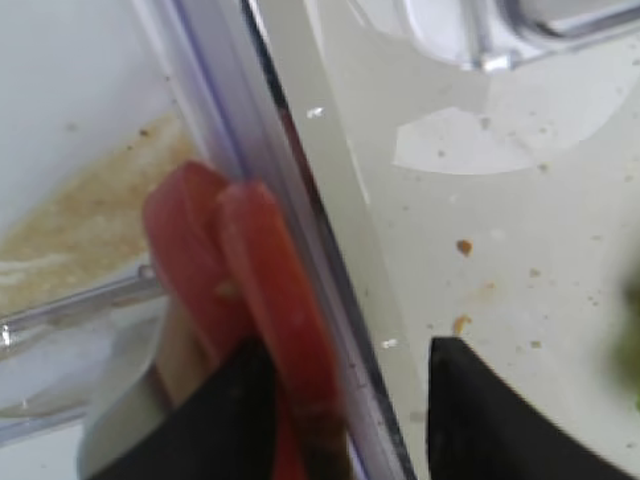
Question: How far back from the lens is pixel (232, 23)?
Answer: The camera is 13.3 centimeters from pixel (232, 23).

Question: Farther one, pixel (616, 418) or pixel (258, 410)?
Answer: I'd go with pixel (616, 418).

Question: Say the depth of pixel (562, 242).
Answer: I'd estimate 16.0 centimeters.

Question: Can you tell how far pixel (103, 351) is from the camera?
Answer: Looks like 16.9 centimeters.

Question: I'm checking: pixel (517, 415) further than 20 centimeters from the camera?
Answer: No.

